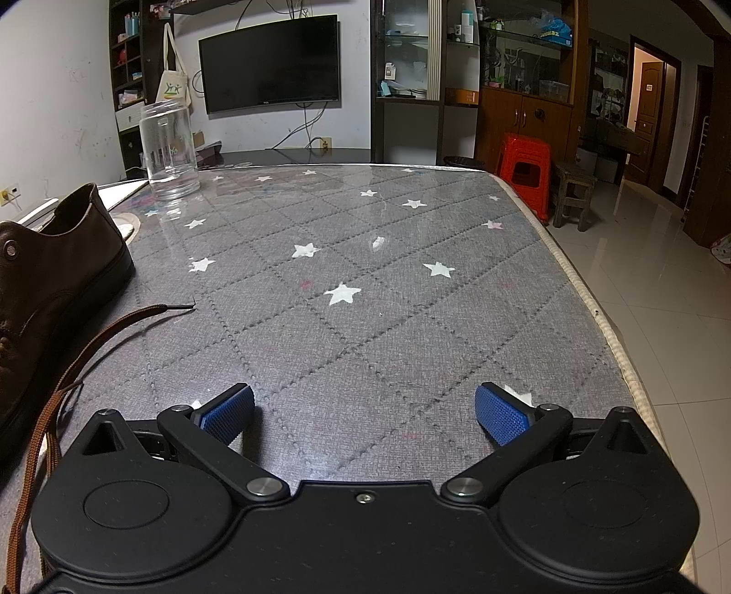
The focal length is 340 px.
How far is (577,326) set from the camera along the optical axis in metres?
0.191

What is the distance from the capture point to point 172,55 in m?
1.665

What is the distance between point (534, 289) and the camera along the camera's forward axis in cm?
22.0

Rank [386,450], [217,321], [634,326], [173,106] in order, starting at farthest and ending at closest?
[634,326], [173,106], [217,321], [386,450]

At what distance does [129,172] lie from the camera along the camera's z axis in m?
2.001

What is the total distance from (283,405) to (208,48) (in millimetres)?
2593

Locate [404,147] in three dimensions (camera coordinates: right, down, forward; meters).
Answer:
(0.241, -0.979, 1.963)

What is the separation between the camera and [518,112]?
5.728ft

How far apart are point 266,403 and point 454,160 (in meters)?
2.002

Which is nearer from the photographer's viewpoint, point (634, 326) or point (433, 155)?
point (634, 326)

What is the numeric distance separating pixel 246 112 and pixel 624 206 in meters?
3.367

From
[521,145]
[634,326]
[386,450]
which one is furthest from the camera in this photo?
[521,145]

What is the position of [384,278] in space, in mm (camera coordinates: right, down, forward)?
(13, -17, 231)

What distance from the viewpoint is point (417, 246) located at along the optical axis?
268mm

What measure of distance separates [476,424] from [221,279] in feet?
0.637

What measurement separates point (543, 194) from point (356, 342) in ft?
6.661

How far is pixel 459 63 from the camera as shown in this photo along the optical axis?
5.214 ft

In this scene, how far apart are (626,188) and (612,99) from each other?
105.9 centimetres

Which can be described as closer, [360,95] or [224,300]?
[224,300]

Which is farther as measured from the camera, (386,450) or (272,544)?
(386,450)

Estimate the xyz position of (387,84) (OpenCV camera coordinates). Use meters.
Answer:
(0.119, -1.172, 1.550)

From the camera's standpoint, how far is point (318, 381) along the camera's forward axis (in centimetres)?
16.0

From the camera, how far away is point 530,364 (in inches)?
6.50
